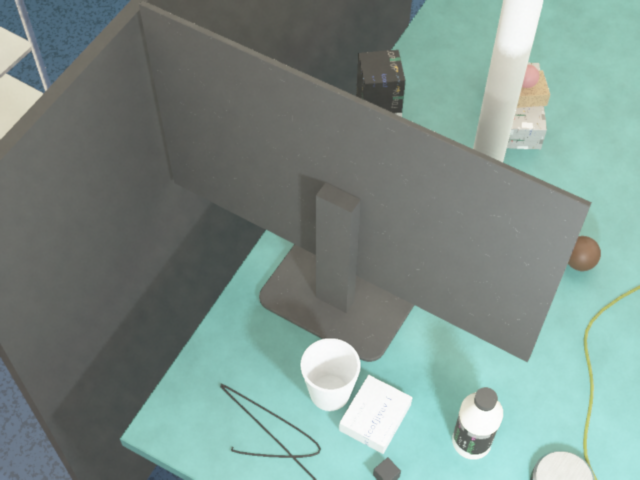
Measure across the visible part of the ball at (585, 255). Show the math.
Actual span ≈ 5.3 cm
Opposite edges: (580, 270), (592, 239)
Span in pixels = √((592 - 580)² + (270 - 239)²) = 33 px
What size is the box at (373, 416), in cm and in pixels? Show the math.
Actual span ≈ 9.1 cm
Opposite edges: (360, 440), (390, 386)
Span in pixels = √((390 - 360)² + (440 - 386)²) = 62 px
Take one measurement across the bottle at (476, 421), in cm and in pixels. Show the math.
Actual span ≈ 5.6 cm
Opposite edges: (458, 415), (497, 429)
Span in pixels = √((497 - 458)² + (429 - 415)²) = 41 px
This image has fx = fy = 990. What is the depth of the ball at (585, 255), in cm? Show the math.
Depth = focal length × actual span / span in pixels = 990 × 5.3 / 33 = 159.0 cm
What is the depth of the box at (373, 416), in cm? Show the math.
Depth = focal length × actual span / span in pixels = 990 × 9.1 / 62 = 145.3 cm
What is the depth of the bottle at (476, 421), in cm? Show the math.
Depth = focal length × actual span / span in pixels = 990 × 5.6 / 41 = 135.2 cm
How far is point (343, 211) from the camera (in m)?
1.311
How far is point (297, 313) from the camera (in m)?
1.527
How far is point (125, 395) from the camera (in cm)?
178.3
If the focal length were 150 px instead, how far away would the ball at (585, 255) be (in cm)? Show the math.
Depth = focal length × actual span / span in pixels = 150 × 5.3 / 33 = 24.1 cm
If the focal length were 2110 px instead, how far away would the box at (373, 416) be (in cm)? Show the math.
Depth = focal length × actual span / span in pixels = 2110 × 9.1 / 62 = 309.7 cm
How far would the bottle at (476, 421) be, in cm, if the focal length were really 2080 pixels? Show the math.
Depth = focal length × actual span / span in pixels = 2080 × 5.6 / 41 = 284.1 cm
